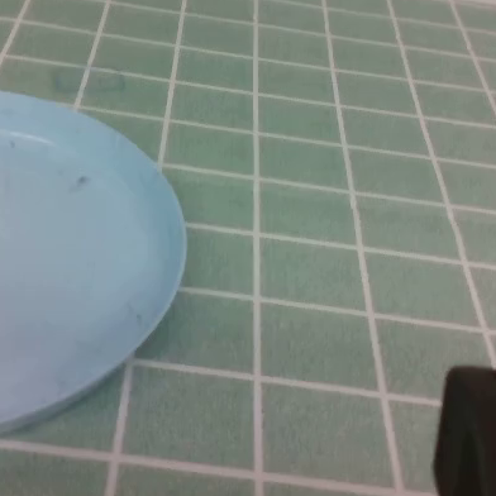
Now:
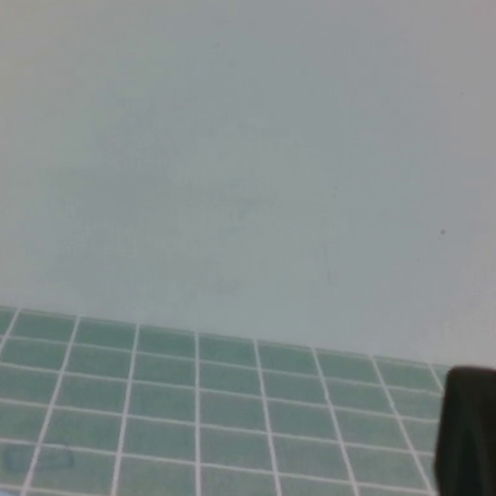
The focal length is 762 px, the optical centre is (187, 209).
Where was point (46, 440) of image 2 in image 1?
[95, 65]
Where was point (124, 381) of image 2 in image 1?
[176, 13]
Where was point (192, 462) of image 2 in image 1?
[250, 92]
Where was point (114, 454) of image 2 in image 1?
[167, 81]
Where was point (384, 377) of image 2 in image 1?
[462, 20]
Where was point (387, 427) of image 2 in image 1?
[462, 67]
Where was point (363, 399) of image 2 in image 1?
[437, 40]
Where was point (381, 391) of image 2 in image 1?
[458, 33]
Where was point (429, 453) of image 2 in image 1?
out of view
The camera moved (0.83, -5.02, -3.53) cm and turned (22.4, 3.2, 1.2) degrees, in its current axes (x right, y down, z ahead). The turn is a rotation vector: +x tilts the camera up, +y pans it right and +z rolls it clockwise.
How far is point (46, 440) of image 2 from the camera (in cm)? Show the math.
Same point in image 1: (95, 65)
Lens distortion: small
Corrected for the turn = (95, 65) rotated by (-22.4, -3.2, -1.2) degrees = (51, 369)
Parallax in y = 369 − 440 = -71 px
Pixels from centre = 369 − 209 = 160 px
Depth = (focal length × move down − pixels from centre × move ahead) / parallax = (762 × (-5.02) − 160 × (-3.53)) / (-71) = (-3825.24 − (-564.8)) / (-71) = -3260.44 / (-71) = 45.9 cm
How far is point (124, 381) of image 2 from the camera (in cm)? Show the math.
Same point in image 1: (176, 13)
Lens distortion: small
Corrected for the turn = (176, 13) rotated by (-22.4, -3.2, -1.2) degrees = (133, 316)
Parallax in y = 316 − 381 = -65 px
Pixels from centre = 316 − 209 = 107 px
Depth = (focal length × move down − pixels from centre × move ahead) / parallax = (762 × (-5.02) − 107 × (-3.53)) / (-65) = (-3825.24 − (-377.71)) / (-65) = -3447.53 / (-65) = 53.0 cm
